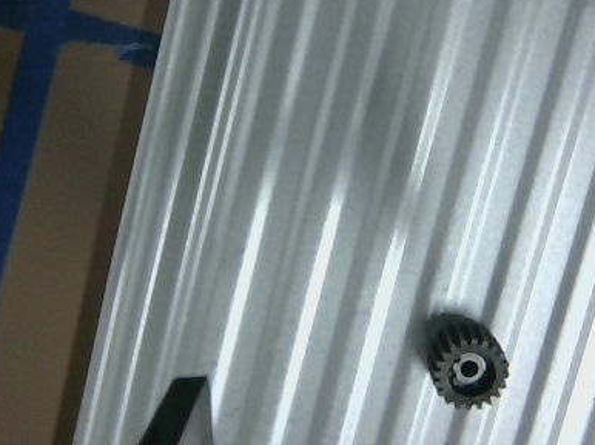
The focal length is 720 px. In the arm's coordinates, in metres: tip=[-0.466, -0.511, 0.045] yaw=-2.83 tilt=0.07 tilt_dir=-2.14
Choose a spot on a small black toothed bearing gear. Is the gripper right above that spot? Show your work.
Small black toothed bearing gear: pixel (466, 359)
Spot straight below the gripper: (387, 328)
Error right in the image ≈ 0.021 m
Error up in the image ≈ -0.007 m
Image right, in the arm's axes = (cos(yaw), sin(yaw)) = (cos(-2.83), sin(-2.83)) = (-0.952, -0.307)
Image up, in the arm's axes = (-sin(yaw), cos(yaw)) = (0.307, -0.952)
Move = error right × image right + error up × image up = 0.021 × (-0.952, -0.307) + (-0.007) × (0.307, -0.952) = (-0.022, 0.000) m
Target = tip + move = (-0.466, -0.511) + (-0.022, 0.000) = (-0.488, -0.511) m
Distance to move = √((-0.022)² + 0.000²) = 0.022 m
Lined up (within 0.02 m)? 0.022 ≥ 0.02, so no
